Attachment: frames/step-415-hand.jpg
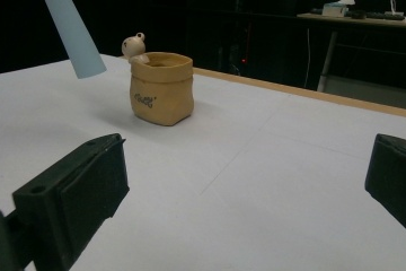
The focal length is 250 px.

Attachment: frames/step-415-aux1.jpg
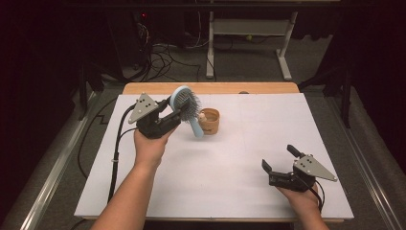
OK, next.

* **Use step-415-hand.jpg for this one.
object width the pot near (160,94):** 8 cm
